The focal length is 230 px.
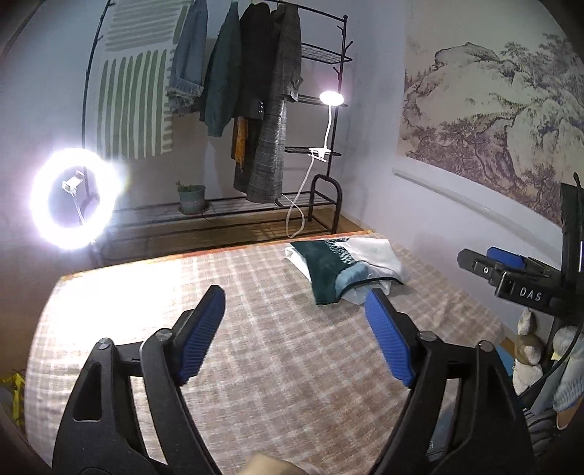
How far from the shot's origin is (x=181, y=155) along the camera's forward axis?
1.206m

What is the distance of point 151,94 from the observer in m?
0.632

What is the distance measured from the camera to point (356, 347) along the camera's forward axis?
38.5 centimetres

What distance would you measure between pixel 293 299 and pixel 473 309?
21.15 inches

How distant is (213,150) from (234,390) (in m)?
1.327

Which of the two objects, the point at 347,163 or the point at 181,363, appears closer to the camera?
the point at 181,363

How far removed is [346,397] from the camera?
288mm

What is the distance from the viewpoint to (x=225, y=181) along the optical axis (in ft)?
4.688

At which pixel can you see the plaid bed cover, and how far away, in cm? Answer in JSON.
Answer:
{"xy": [255, 329], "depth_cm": 40.8}

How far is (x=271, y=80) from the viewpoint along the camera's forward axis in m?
0.717

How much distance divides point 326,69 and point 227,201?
3.583ft

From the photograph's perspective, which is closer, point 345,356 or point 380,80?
point 345,356

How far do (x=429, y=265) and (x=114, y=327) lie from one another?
0.926 meters

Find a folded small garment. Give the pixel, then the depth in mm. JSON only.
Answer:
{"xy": [341, 266], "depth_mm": 532}

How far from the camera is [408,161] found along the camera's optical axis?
45.67 inches

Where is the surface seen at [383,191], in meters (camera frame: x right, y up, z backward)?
(0.600, 0.269, -1.386)

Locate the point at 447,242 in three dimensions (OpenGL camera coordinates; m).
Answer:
(0.832, -0.051, -0.996)

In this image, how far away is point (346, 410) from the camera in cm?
26.6

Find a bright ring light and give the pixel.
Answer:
(74,203)

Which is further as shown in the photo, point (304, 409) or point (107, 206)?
point (107, 206)
